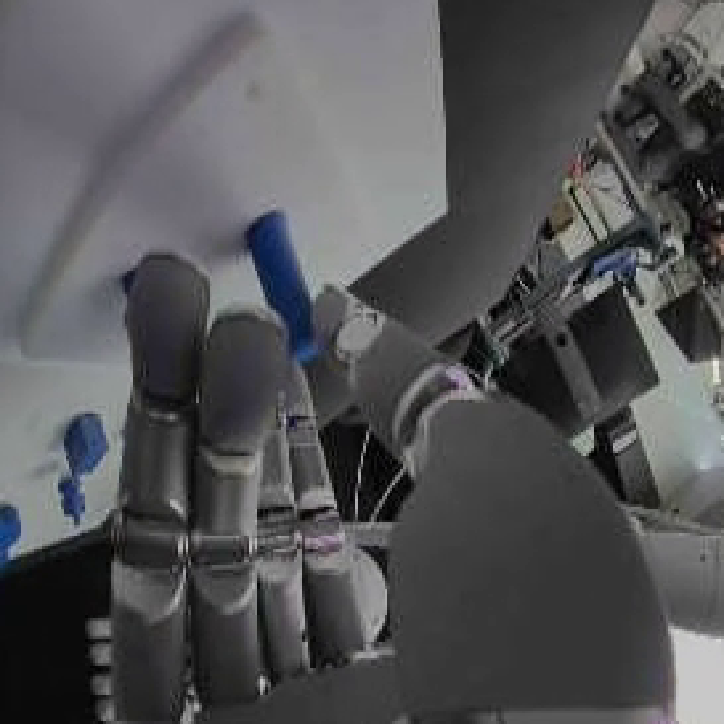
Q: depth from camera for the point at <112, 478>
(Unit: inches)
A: 9.4 inches
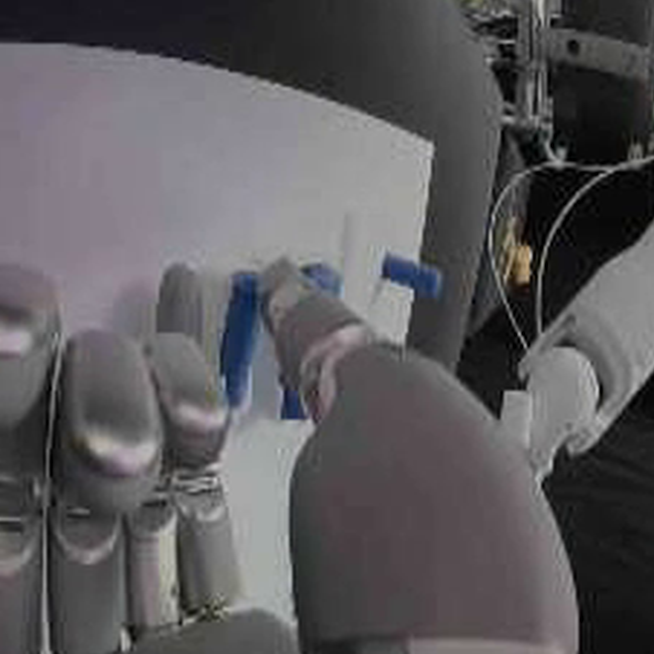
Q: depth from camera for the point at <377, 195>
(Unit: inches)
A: 10.8 inches
